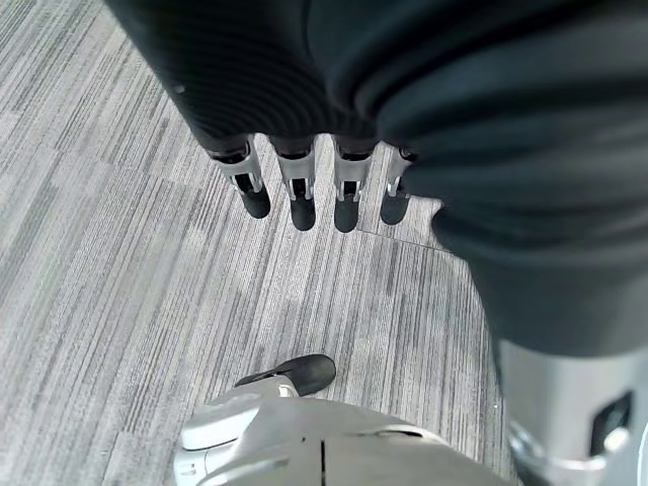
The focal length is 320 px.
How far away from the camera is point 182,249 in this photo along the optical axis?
0.559 m

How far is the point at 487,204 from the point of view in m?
0.068

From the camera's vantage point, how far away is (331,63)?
0.205 ft

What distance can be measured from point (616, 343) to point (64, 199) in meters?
0.710

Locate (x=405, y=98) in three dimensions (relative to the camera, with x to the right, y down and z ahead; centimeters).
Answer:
(1.4, -3.2, 6.1)

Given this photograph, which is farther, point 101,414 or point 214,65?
point 101,414

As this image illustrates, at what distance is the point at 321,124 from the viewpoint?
91 mm

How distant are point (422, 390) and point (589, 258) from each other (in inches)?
22.70

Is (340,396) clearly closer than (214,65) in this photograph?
No

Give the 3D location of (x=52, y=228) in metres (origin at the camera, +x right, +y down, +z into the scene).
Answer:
(-0.462, -0.056, 0.526)

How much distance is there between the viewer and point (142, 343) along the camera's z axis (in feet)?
1.668

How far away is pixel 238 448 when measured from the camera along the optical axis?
0.663 feet

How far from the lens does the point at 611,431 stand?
0.285ft

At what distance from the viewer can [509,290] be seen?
8.1 cm

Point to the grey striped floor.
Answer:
(112, 262)

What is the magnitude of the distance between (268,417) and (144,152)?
56.8 cm

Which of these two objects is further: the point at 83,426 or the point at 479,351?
the point at 479,351

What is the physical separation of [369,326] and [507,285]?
0.526 metres
